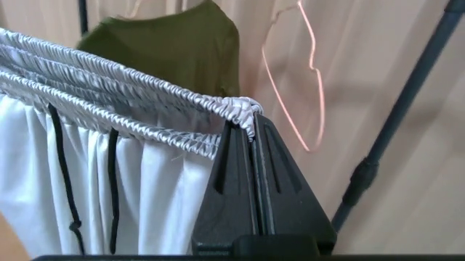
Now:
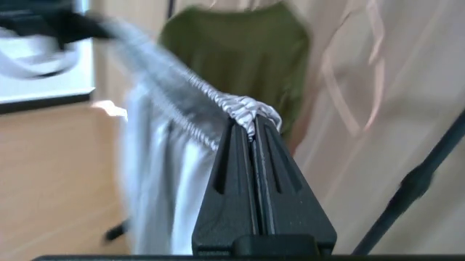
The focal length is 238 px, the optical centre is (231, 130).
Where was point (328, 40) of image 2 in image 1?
[263, 36]
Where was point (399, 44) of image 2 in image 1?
[329, 34]
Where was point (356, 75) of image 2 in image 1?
[295, 67]
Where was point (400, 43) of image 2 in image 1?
[330, 34]
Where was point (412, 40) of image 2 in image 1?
[340, 30]
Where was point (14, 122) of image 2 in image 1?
out of view
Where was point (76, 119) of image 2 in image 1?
out of view
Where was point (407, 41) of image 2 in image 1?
[336, 31]
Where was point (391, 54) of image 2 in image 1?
[323, 44]
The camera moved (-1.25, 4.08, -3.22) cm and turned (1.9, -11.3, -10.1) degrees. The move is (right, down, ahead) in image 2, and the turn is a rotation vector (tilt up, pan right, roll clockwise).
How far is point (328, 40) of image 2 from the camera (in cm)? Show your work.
Match in image 1: (263, 36)
Lens distortion: small
Corrected for the turn = (263, 36) rotated by (-1.9, 11.3, 10.1) degrees = (328, 52)
Disparity in y = 52 - 40 = 12 px
Pixels from centre = 52 - 130 = -78 px
Depth = (focal length * move down - pixels from centre * move ahead) / disparity = (238 * 4.08 - (-78) * (-3.22)) / 12 = (971.04 - 251.16) / 12 = 719.88 / 12 = 60.0 cm
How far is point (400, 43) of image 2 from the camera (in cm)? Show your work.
Match in image 1: (330, 34)
Lens distortion: small
Corrected for the turn = (330, 34) rotated by (-1.9, 11.3, 10.1) degrees = (406, 57)
Disparity in y = 57 - 43 = 14 px
Pixels from centre = 57 - 130 = -73 px
Depth = (focal length * move down - pixels from centre * move ahead) / disparity = (238 * 4.08 - (-73) * (-3.22)) / 14 = (971.04 - 235.06) / 14 = 735.98 / 14 = 52.6 cm
